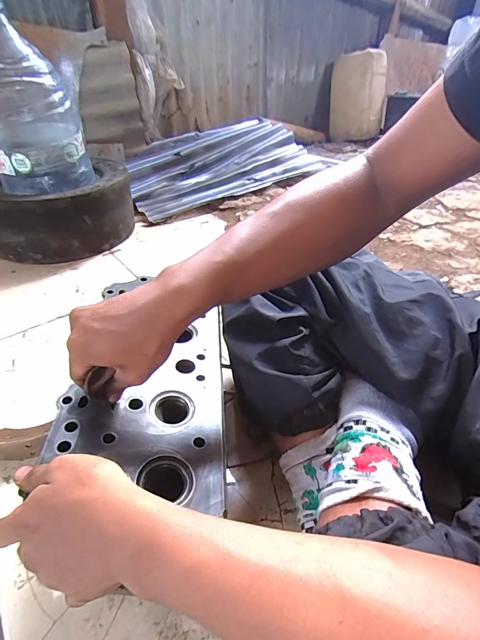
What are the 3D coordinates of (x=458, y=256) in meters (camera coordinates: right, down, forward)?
(0.556, -0.159, 0.948)

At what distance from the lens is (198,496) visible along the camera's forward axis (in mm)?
295

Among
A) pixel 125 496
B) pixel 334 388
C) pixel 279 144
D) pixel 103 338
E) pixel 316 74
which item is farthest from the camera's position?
pixel 316 74

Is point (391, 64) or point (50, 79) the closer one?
point (50, 79)

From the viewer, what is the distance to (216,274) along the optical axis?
312mm

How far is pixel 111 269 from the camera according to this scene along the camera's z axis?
3.035 ft

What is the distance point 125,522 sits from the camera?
19.1cm

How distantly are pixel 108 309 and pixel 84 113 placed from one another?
1.200 meters

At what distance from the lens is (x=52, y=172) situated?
34.72 inches

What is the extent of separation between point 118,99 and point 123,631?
147.7cm

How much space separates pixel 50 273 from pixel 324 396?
797 millimetres

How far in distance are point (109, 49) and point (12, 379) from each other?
3.701 ft

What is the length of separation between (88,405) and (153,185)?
1153 millimetres

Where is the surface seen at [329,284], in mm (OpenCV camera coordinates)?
(109, -42, 444)

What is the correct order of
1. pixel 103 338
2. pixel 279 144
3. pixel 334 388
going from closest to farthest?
1. pixel 103 338
2. pixel 334 388
3. pixel 279 144

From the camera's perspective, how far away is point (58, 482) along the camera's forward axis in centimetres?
22.1

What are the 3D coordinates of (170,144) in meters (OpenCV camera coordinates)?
(-0.287, -0.701, 1.420)

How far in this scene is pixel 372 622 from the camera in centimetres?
14.4

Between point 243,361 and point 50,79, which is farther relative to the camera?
point 50,79

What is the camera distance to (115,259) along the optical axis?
967 mm

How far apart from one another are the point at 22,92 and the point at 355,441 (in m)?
0.956

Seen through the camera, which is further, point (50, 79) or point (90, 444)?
point (50, 79)

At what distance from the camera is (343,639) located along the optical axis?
5.63 inches
